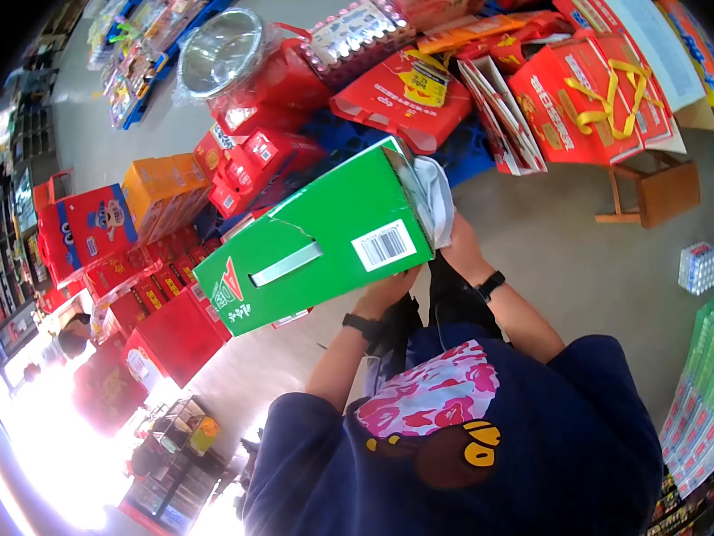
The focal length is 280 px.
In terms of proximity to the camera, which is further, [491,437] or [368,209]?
[368,209]

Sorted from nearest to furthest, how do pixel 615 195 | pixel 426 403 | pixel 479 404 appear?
pixel 479 404 → pixel 426 403 → pixel 615 195

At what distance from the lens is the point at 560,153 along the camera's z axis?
0.563 meters

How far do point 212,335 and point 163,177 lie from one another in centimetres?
64.7

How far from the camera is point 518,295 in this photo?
39.2cm

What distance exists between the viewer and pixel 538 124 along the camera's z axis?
0.588 meters

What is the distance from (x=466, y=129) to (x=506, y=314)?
81.4 cm

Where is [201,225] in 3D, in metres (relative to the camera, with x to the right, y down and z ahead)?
(-0.896, -0.255, 1.392)

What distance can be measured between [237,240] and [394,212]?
0.198 metres

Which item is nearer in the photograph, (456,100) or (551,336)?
(551,336)

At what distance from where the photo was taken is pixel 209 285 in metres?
0.369

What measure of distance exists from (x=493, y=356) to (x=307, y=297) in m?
0.239

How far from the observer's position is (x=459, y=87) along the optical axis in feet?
2.484

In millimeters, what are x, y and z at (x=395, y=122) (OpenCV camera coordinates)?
(99, -394, 660)

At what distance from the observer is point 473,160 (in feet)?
3.040

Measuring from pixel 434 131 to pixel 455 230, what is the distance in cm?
36.0

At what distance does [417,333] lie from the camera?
544mm

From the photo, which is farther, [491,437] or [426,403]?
[426,403]

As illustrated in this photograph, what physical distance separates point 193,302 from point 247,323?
46.2 centimetres

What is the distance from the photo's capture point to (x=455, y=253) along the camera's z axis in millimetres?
432

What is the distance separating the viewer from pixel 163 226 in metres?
0.993

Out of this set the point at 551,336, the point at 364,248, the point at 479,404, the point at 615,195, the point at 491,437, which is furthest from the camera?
the point at 615,195

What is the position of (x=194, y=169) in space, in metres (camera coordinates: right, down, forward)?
(-0.724, -0.445, 1.009)
